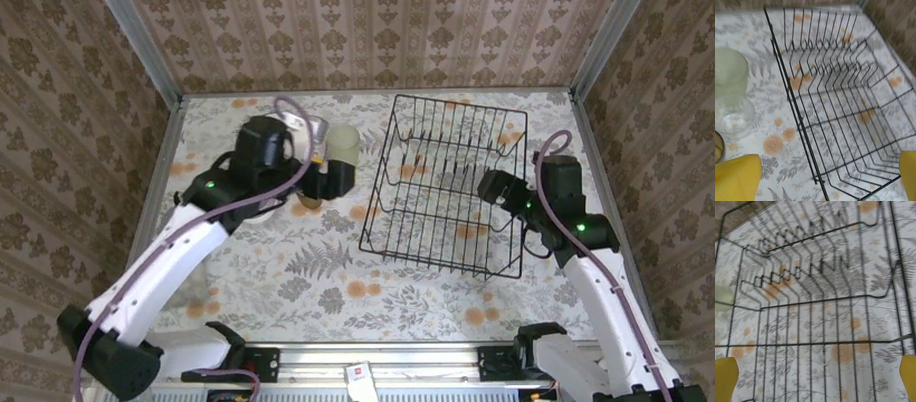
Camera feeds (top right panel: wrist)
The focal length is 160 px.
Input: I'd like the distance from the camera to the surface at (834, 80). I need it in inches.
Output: approx. 19.7 in
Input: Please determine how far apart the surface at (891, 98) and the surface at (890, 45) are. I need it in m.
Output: approx. 0.329 m
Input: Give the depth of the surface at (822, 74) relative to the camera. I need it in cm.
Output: approx. 49.5 cm
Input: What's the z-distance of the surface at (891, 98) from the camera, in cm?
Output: approx. 54.5 cm
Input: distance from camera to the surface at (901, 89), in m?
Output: approx. 0.582 m
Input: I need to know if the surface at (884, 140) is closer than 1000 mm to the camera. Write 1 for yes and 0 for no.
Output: 1
